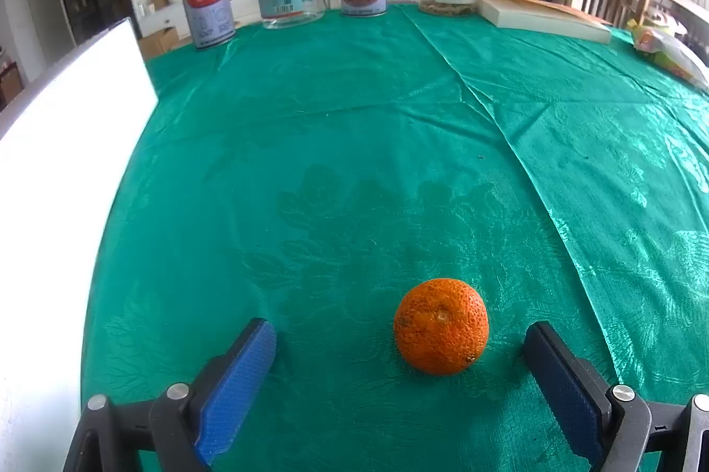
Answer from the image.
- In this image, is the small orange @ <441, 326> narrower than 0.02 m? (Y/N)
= N
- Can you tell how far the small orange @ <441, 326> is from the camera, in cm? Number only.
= 9.7
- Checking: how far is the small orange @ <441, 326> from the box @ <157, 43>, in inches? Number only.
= 110.1
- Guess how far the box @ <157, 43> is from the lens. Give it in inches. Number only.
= 64.1
